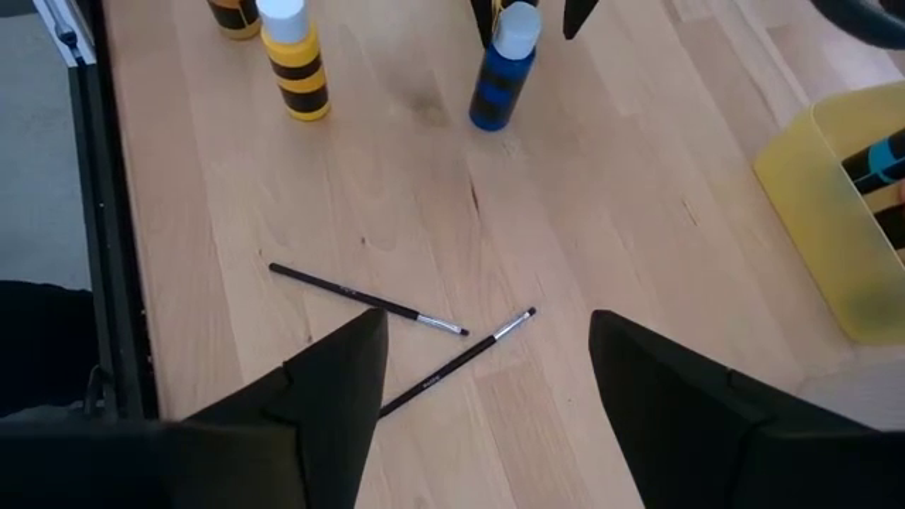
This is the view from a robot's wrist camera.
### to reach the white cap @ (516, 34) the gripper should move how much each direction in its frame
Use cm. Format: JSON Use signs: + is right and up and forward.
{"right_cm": 2.9, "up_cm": 8.1, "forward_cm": 21.0}

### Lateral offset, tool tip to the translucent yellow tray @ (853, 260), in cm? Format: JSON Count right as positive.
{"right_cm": 27.4}

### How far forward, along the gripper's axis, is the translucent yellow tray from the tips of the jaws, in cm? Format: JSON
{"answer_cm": 20.3}

